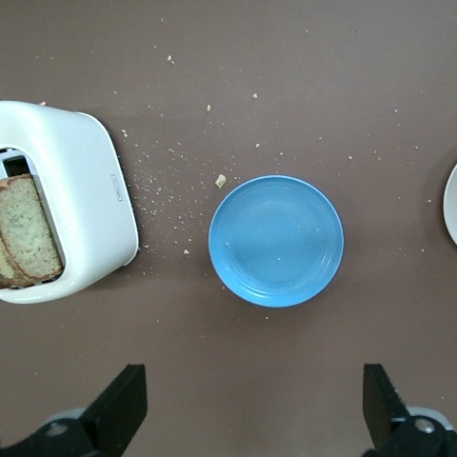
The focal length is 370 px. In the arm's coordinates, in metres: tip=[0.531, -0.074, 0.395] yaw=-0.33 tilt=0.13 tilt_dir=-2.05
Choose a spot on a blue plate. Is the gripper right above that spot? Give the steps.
Blue plate: pixel (274, 233)
Spot straight below the gripper: (277, 217)
Offset right in the picture ≈ -0.005 m
Offset up in the picture ≈ -0.024 m
Picture right, in the arm's axes = (cos(yaw), sin(yaw)) = (cos(-0.33), sin(-0.33)) = (0.946, -0.324)
Picture up, in the arm's axes = (-sin(yaw), cos(yaw)) = (0.324, 0.946)
Move = offset right · picture right + offset up · picture up = -0.005 · (0.946, -0.324) + (-0.024) · (0.324, 0.946) = (-0.013, -0.021) m
New position = tip + move = (0.531, -0.074) + (-0.013, -0.021) = (0.518, -0.095) m
Distance to move = √((-0.013)² + (-0.021)²) = 0.025 m
Lined up (within 0.02 m)? 0.025 ≥ 0.02, so no
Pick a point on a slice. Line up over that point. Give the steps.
Slice: pixel (14, 230)
Spot straight below the gripper: (277, 217)
Offset right in the picture ≈ -0.266 m
Offset up in the picture ≈ 0.022 m, after correcting for the viewing angle (in raw pixels, the point is below the landing spot)
Picture right, in the arm's axes = (cos(yaw), sin(yaw)) = (cos(-0.33), sin(-0.33)) = (0.946, -0.324)
Picture up, in the arm's axes = (-sin(yaw), cos(yaw)) = (0.324, 0.946)
Move = offset right · picture right + offset up · picture up = -0.266 · (0.946, -0.324) + 0.022 · (0.324, 0.946) = (-0.245, 0.107) m
New position = tip + move = (0.531, -0.074) + (-0.245, 0.107) = (0.286, 0.033) m
Distance to move = √((-0.245)² + 0.107²) = 0.267 m
Lined up before moving (within 0.02 m)? 0.267 ≥ 0.02, so no
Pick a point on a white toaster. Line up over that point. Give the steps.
White toaster: pixel (65, 148)
Spot straight below the gripper: (277, 217)
Offset right in the picture ≈ -0.233 m
Offset up in the picture ≈ 0.105 m
Picture right, in the arm's axes = (cos(yaw), sin(yaw)) = (cos(-0.33), sin(-0.33)) = (0.946, -0.324)
Picture up, in the arm's axes = (-sin(yaw), cos(yaw)) = (0.324, 0.946)
Move = offset right · picture right + offset up · picture up = -0.233 · (0.946, -0.324) + 0.105 · (0.324, 0.946) = (-0.186, 0.175) m
New position = tip + move = (0.531, -0.074) + (-0.186, 0.175) = (0.345, 0.101) m
Distance to move = √((-0.186)² + 0.175²) = 0.255 m
Lined up before moving (within 0.02 m)? 0.255 ≥ 0.02, so no
